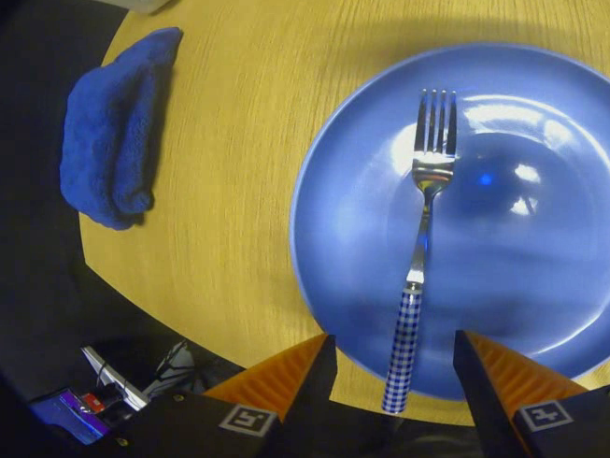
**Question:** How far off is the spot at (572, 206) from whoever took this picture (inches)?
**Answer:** 4 in.

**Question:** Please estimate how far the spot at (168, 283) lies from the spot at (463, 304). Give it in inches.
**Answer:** 10 in.

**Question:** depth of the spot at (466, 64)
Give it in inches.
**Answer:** 4 in.

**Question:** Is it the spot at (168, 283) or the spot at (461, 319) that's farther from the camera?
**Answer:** The spot at (168, 283).

